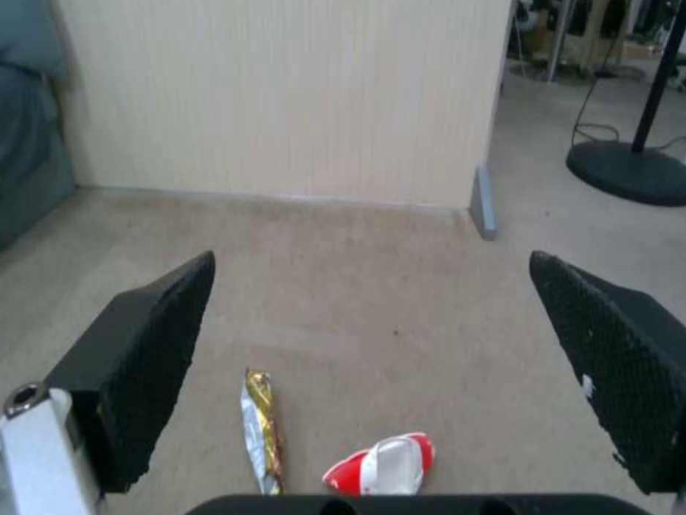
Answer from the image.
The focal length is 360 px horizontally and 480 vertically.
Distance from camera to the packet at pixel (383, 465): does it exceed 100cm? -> No.
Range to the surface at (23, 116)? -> Close to 89.4cm.
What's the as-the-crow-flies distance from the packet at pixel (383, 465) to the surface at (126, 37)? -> It comes to 101.9cm.
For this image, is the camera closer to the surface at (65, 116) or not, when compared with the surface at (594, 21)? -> Yes.
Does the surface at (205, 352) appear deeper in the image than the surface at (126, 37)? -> No.
